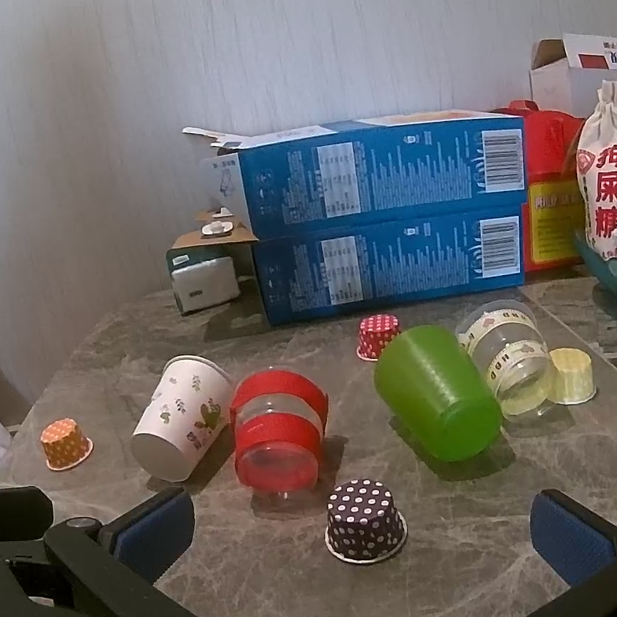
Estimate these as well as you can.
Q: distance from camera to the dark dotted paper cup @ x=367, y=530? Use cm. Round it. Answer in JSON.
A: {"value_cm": 29}
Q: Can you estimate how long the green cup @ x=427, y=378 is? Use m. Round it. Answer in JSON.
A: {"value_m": 0.10}
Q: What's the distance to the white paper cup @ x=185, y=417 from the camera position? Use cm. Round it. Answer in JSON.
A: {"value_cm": 37}
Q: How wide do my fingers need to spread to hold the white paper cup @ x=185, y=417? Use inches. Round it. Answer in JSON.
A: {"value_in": 2}
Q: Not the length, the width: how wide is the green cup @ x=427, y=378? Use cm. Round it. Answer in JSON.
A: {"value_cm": 6}
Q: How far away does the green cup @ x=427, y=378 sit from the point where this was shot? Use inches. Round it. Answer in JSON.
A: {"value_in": 14}
